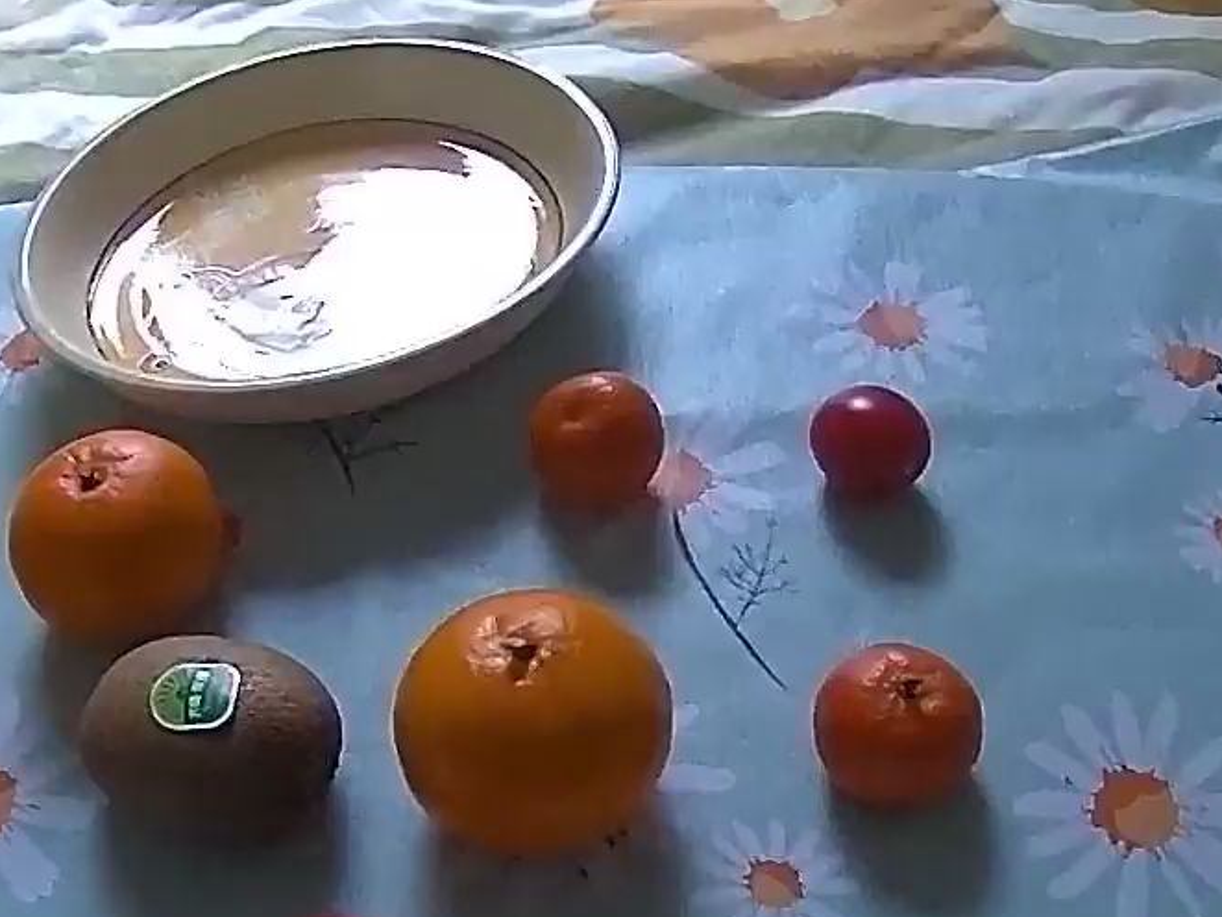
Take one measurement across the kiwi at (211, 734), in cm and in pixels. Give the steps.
Actual size ≈ 4.5 cm
Edges: (176, 828), (247, 641)
Size in pixels = √((247 − 176)² + (828 − 641)²) = 200 px
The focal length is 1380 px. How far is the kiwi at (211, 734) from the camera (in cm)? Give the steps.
Distance = focal length × actual size / size in pixels = 1380 × 4.5 / 200 = 31.1 cm
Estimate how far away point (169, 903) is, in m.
0.303
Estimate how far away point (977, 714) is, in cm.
30.9
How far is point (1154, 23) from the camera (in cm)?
90.2
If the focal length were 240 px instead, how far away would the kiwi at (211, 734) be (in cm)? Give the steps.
Distance = focal length × actual size / size in pixels = 240 × 4.5 / 200 = 5.4 cm
